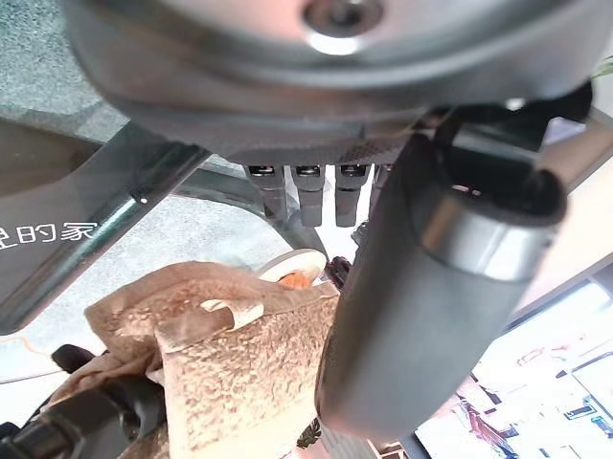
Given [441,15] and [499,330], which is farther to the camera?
[499,330]

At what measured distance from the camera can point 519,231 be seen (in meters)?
0.05

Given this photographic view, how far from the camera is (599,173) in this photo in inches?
40.23

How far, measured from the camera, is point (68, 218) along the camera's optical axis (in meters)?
0.27

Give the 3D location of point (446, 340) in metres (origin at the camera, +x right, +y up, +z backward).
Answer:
(0.026, -0.021, -0.063)

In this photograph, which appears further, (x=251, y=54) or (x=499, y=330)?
(x=499, y=330)

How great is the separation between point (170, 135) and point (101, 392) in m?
0.19

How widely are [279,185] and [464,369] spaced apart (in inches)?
4.42

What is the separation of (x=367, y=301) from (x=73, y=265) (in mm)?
361

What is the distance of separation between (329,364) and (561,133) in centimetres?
7.8

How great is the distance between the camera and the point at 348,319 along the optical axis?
0.247 feet

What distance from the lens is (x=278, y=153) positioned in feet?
0.28

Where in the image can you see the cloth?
(220, 345)

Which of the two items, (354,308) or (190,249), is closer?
(354,308)

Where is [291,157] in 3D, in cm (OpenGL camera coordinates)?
(-1.0, 2.6, -8.8)

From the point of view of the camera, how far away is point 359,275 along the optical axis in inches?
2.81

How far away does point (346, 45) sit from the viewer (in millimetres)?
41

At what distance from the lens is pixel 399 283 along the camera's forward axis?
60mm
